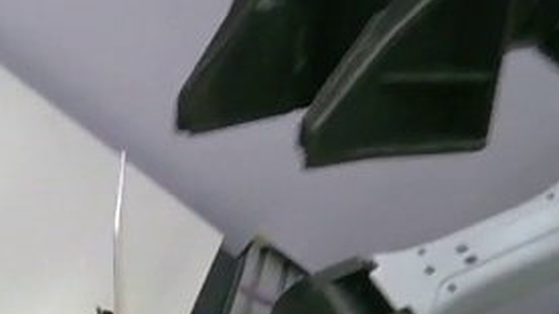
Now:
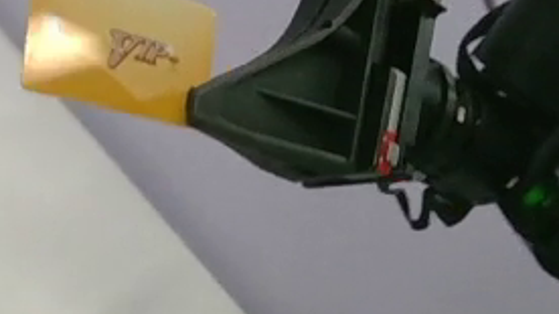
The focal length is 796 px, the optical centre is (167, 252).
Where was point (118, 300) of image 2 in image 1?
[22, 205]
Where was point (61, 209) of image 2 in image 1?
out of view
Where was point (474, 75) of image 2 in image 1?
moved
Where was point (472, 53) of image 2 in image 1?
moved
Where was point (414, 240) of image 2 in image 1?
hidden
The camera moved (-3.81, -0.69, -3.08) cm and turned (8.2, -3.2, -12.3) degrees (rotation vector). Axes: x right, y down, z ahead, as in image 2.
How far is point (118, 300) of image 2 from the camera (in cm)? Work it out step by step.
Match in image 1: (22, 205)
Lens distortion: small
Without the rotation = (22, 205) rotated by (-8.2, 3.2, 12.3) degrees = (68, 293)
Parallax in x = 68 - 118 = -50 px
Pixels from centre = 68 - 167 = -99 px
Depth = (focal length · move right - pixels from centre · move ahead) / parallax = (796 · (-3.81) - (-99) · (-3.08)) / (-50) = (-3032.76 - 304.92) / (-50) = -3337.68 / (-50) = 66.8 cm
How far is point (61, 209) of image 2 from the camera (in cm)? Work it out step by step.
Match in image 1: out of view, so can't triangulate
Estimated depth ≈ 71.3 cm
